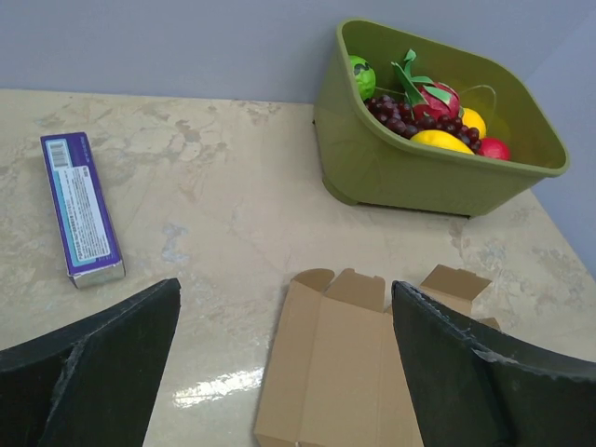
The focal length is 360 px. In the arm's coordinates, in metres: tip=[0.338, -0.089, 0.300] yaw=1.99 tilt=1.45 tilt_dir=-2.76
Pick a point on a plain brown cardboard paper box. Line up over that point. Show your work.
Plain brown cardboard paper box: pixel (336, 391)
Going straight down, the gripper lands at: (207, 399)
Gap right in the picture ≈ 0.145 m
Gap up in the picture ≈ 0.016 m
Picture right, in the arm's axes = (cos(yaw), sin(yaw)) = (cos(1.99), sin(1.99)) = (-0.407, 0.913)
Picture up, in the arm's axes = (-sin(yaw), cos(yaw)) = (-0.913, -0.407)
Move = gap right × picture right + gap up × picture up = 0.145 × (-0.407, 0.913) + 0.016 × (-0.913, -0.407) = (-0.074, 0.126) m
New position = tip + move = (0.338, -0.089) + (-0.074, 0.126) = (0.264, 0.037) m
Distance to move = √((-0.074)² + 0.126²) = 0.146 m
Lined up to begin with (within 0.02 m)? 0.146 ≥ 0.02, so no
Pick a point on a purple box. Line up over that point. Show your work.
Purple box: pixel (89, 242)
Going straight down, the gripper lands at: (207, 399)
Gap right in the picture ≈ -0.145 m
Gap up in the picture ≈ 0.136 m
Picture right, in the arm's axes = (cos(yaw), sin(yaw)) = (cos(1.99), sin(1.99)) = (-0.407, 0.913)
Picture up, in the arm's axes = (-sin(yaw), cos(yaw)) = (-0.913, -0.407)
Move = gap right × picture right + gap up × picture up = -0.145 × (-0.407, 0.913) + 0.136 × (-0.913, -0.407) = (-0.065, -0.188) m
New position = tip + move = (0.338, -0.089) + (-0.065, -0.188) = (0.273, -0.277) m
Distance to move = √((-0.065)² + (-0.188)²) = 0.199 m
Lined up to begin with (within 0.02 m)? 0.199 ≥ 0.02, so no
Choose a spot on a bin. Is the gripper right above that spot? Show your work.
Bin: pixel (373, 167)
Going straight down, the gripper lands at: (207, 399)
Gap right in the picture ≈ 0.169 m
Gap up in the picture ≈ 0.277 m
Picture right, in the arm's axes = (cos(yaw), sin(yaw)) = (cos(1.99), sin(1.99)) = (-0.407, 0.913)
Picture up, in the arm's axes = (-sin(yaw), cos(yaw)) = (-0.913, -0.407)
Move = gap right × picture right + gap up × picture up = 0.169 × (-0.407, 0.913) + 0.277 × (-0.913, -0.407) = (-0.322, 0.042) m
New position = tip + move = (0.338, -0.089) + (-0.322, 0.042) = (0.016, -0.047) m
Distance to move = √((-0.322)² + 0.042²) = 0.325 m
Lined up (within 0.02 m)? 0.325 ≥ 0.02, so no
